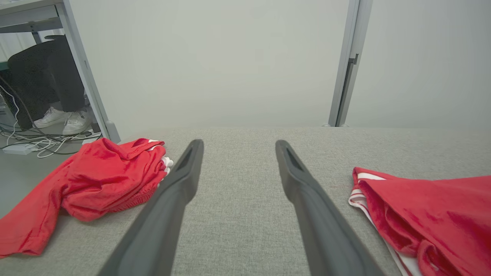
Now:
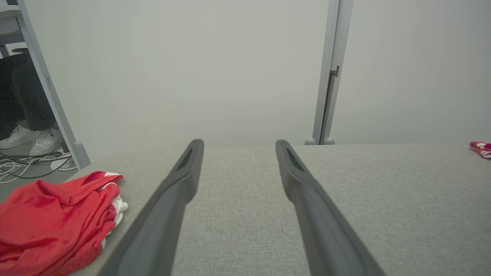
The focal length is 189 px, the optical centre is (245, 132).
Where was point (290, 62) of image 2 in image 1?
[310, 49]
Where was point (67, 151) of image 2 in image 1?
[97, 130]
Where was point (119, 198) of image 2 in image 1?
[166, 156]
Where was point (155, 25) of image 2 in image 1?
[185, 13]
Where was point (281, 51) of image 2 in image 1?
[302, 38]
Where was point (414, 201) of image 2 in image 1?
[418, 170]
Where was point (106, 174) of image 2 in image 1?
[149, 140]
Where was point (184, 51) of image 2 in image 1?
[210, 37]
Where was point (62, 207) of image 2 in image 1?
[122, 160]
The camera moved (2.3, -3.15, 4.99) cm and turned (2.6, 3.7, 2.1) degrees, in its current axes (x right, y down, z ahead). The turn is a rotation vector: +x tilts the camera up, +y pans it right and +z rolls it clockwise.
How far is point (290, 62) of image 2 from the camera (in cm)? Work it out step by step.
In image 1: (310, 49)
Lens distortion: small
Without the rotation = (310, 49) rotated by (-2.6, -3.7, -2.1) degrees = (293, 58)
Disparity in y = 58 - 62 = -4 px, too small to triangulate
Depth by eye ≈ 60.5 cm
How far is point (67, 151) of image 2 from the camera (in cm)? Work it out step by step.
In image 1: (97, 130)
Lens distortion: too large to triangulate
Depth by eye ≈ 113.8 cm
